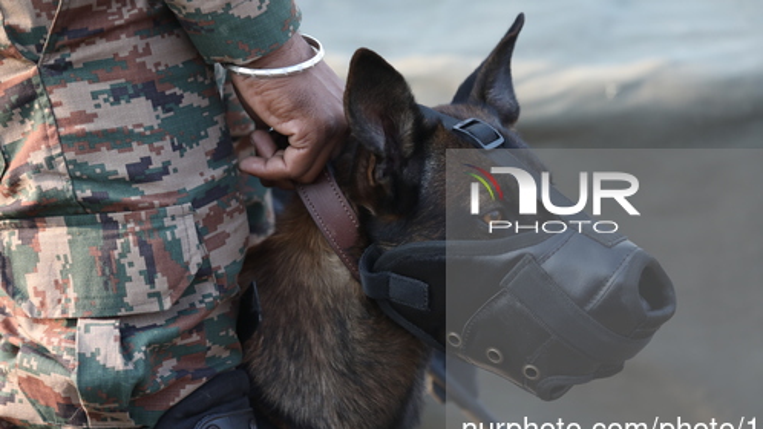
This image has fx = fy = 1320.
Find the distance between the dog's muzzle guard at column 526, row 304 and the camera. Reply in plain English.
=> The z-distance from the camera to the dog's muzzle guard at column 526, row 304 is 0.895m.
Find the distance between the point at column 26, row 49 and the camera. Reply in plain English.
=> The z-distance from the camera to the point at column 26, row 49 is 0.825m.
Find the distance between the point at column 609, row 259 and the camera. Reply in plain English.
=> The z-distance from the camera to the point at column 609, row 259 is 0.876m.
